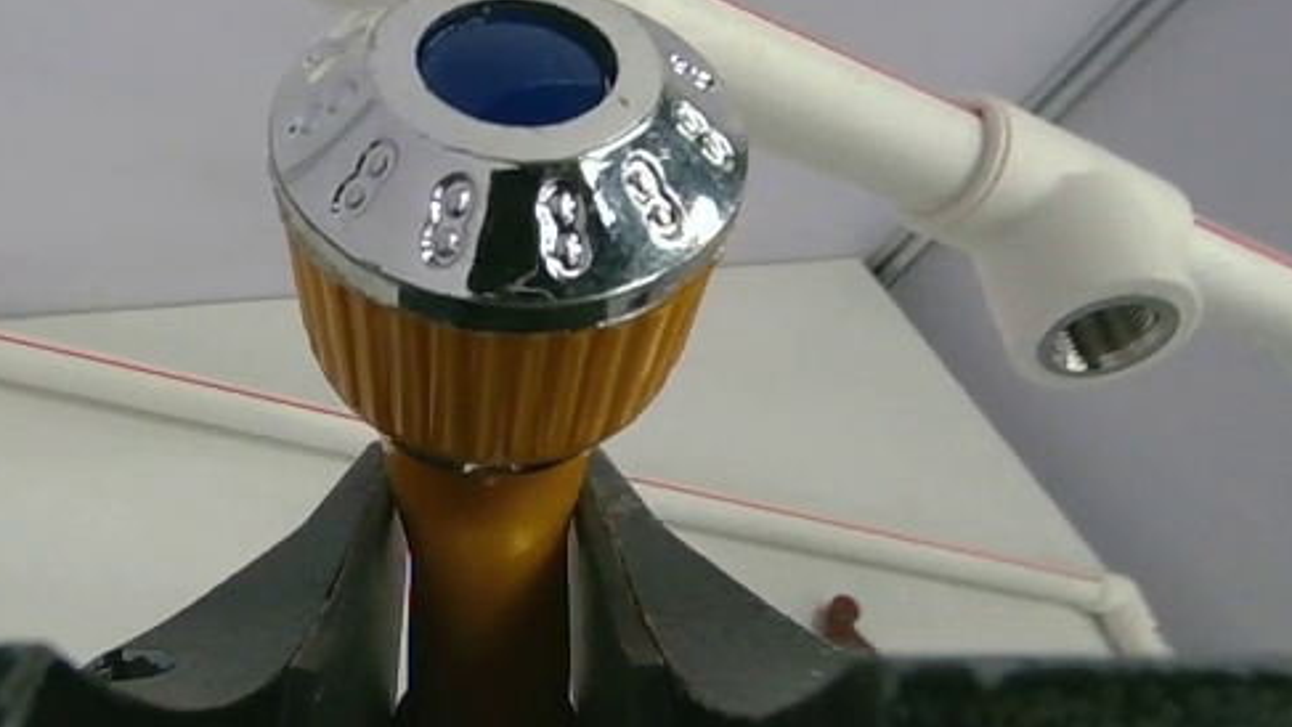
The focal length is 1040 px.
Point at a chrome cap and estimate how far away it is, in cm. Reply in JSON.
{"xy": [508, 155], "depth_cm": 8.8}
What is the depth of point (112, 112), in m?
0.480
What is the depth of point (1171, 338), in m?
0.211
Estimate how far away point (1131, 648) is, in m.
0.789
